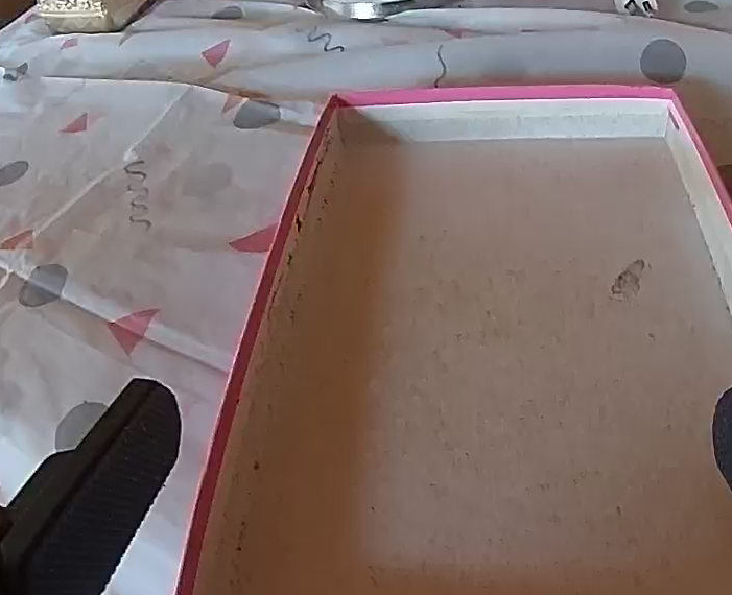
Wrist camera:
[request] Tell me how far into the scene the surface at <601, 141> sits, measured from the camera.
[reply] Depth: 0.319 m.
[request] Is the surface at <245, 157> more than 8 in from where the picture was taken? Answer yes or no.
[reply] yes
